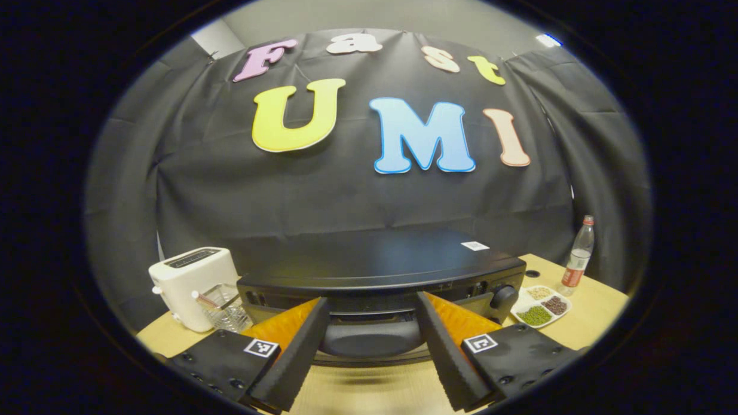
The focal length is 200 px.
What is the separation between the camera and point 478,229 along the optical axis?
1.918 ft

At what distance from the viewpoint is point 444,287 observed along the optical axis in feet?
0.546

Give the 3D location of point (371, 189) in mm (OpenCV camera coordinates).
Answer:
(9, -63, 583)

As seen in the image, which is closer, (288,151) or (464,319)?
(464,319)

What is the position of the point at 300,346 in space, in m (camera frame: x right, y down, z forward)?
(-0.036, 0.084, 0.071)

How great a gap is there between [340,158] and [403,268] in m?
0.461

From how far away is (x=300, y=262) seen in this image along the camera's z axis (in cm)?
23.8

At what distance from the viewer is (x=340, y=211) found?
57.8cm

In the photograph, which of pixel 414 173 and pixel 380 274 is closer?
pixel 380 274

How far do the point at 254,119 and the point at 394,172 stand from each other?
1.799 feet

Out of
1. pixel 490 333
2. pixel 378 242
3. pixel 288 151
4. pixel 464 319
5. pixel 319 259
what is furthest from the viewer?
pixel 288 151

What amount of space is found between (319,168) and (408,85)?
0.508m

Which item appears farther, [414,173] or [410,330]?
[414,173]

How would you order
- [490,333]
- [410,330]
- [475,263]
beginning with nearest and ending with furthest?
[490,333], [410,330], [475,263]

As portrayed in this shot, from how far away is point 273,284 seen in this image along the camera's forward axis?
0.169 meters

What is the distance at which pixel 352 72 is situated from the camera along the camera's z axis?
0.582 metres

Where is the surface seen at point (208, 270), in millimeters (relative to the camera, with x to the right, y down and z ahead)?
(-361, 160, 295)

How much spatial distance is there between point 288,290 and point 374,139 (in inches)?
21.50

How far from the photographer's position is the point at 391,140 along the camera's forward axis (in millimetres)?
583

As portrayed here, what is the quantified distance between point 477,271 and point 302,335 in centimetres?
17.9

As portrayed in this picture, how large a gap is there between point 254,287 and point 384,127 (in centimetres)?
60.0

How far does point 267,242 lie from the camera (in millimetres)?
554

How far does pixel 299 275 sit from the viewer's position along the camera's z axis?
193 mm
